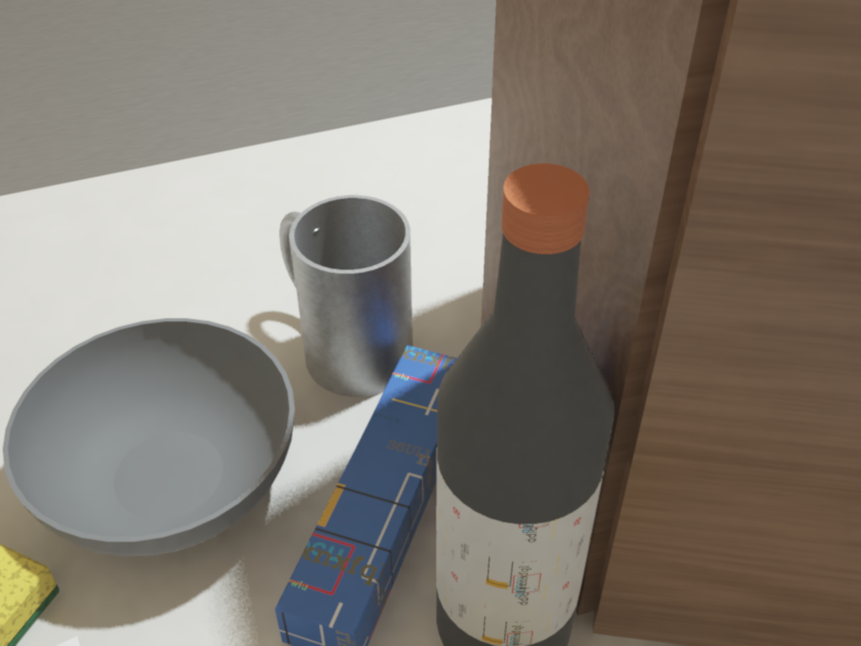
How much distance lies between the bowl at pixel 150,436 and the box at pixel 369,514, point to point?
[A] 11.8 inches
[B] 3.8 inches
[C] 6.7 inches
[C] 6.7 inches
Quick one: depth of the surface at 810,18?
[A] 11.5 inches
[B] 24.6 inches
[A] 11.5 inches
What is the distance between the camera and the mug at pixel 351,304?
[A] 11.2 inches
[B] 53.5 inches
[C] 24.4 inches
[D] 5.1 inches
[C] 24.4 inches
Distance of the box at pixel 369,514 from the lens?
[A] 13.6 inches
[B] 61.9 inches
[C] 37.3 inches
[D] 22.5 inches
[D] 22.5 inches
